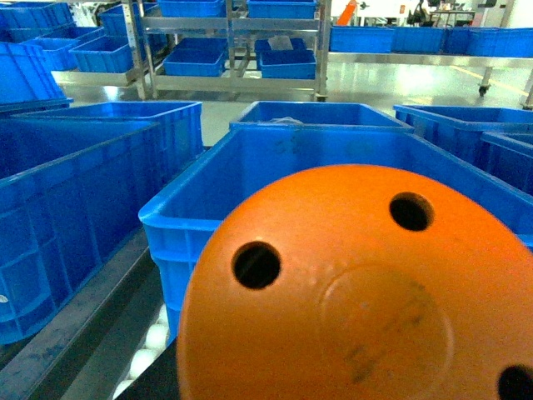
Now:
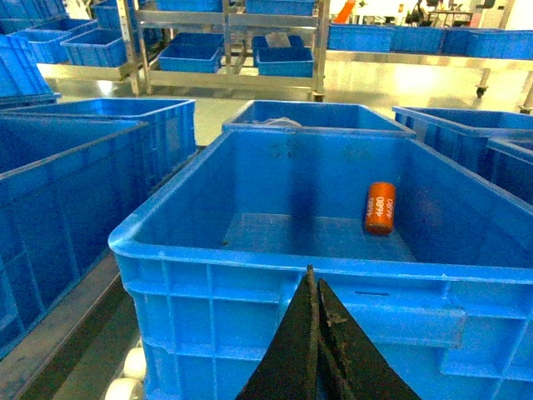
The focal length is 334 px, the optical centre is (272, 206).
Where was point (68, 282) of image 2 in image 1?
[91, 268]
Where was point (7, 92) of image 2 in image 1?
[24, 97]
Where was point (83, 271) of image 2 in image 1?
[104, 259]
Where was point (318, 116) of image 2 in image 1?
[321, 115]
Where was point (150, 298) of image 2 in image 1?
[173, 266]
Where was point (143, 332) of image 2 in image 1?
[167, 299]
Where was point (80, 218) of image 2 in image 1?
[101, 210]
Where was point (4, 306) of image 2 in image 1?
[39, 285]
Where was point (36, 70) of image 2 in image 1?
[50, 76]
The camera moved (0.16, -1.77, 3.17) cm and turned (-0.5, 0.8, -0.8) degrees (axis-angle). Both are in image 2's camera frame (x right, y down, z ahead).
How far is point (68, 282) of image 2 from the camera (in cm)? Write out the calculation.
Same point in image 1: (91, 268)
Lens distortion: small
With the camera's turn undone = (91, 268) rotated by (0.5, -0.8, 0.8) degrees = (84, 263)
Disparity in y = 263 - 282 = -19 px
Pixels from centre = 263 - 206 = 57 px
Depth = (focal length · move down - pixels from centre · move ahead) / disparity = (334 · (-1.77) - 57 · 3.17) / (-19) = (-591.18 - 180.69) / (-19) = -771.87 / (-19) = 40.6 cm
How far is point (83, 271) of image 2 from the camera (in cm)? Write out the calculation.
Same point in image 1: (104, 259)
Lens distortion: small
With the camera's turn undone = (104, 259) rotated by (0.5, -0.8, 0.8) degrees = (98, 254)
Disparity in y = 254 - 271 = -17 px
Pixels from centre = 254 - 206 = 48 px
Depth = (focal length · move down - pixels from centre · move ahead) / disparity = (334 · (-1.77) - 48 · 3.17) / (-17) = (-591.18 - 152.16) / (-17) = -743.34 / (-17) = 43.7 cm
